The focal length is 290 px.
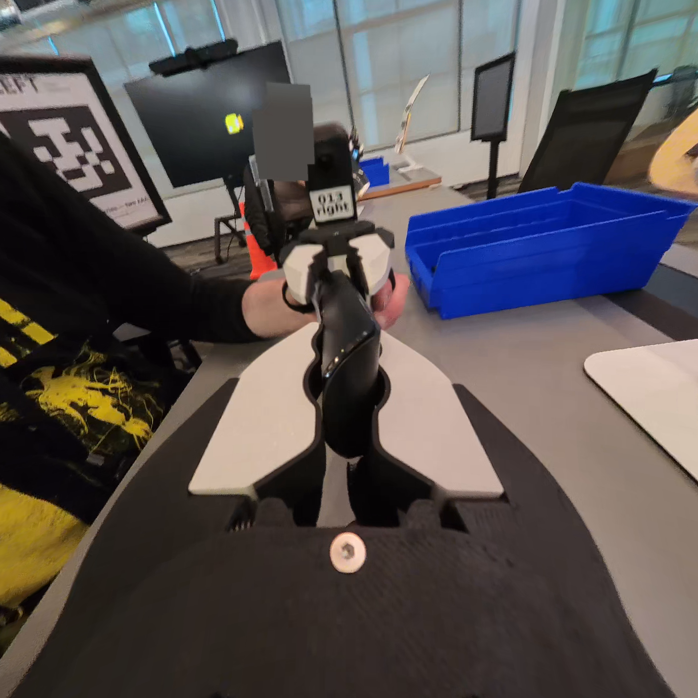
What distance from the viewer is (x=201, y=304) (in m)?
0.43

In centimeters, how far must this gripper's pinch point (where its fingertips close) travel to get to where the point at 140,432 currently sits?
31.8

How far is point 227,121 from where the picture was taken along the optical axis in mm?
3102

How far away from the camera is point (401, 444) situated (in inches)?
2.88

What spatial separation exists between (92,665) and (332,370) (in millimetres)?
63

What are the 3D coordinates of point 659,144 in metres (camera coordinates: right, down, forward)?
(3.583, -2.363, 3.378)

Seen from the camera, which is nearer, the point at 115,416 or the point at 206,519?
the point at 206,519

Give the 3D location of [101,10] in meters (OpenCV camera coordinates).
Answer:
(-2.871, -3.926, 3.399)

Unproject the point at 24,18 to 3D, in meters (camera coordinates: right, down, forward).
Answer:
(-3.442, -3.500, 3.103)

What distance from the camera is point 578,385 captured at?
28.1 cm

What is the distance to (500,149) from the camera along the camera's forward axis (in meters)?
4.35

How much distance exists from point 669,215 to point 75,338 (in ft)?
2.25

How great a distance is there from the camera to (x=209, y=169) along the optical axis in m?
3.37

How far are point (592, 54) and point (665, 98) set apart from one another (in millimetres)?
1082

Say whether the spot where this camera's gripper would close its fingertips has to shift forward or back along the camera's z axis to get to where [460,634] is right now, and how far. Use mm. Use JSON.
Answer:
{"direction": "back", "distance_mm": 103}

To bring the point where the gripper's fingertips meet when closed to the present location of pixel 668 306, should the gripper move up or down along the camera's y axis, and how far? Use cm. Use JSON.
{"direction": "up", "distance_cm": 4.2}

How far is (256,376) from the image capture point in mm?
94

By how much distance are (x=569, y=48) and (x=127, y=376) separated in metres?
5.78

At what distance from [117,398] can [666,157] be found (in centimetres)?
55.9

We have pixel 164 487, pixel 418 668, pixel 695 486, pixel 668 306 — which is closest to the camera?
pixel 418 668

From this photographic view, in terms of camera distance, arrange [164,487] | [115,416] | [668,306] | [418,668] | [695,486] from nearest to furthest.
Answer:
[418,668]
[164,487]
[695,486]
[115,416]
[668,306]

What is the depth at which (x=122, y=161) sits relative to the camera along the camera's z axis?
64.3 centimetres

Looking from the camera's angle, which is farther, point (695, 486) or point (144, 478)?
point (695, 486)

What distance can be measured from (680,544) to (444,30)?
18.417ft

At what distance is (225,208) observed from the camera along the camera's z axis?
14.998 ft

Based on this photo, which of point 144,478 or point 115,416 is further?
point 115,416

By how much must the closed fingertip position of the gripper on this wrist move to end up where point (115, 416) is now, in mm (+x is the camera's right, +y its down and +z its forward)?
(-250, 80, 169)
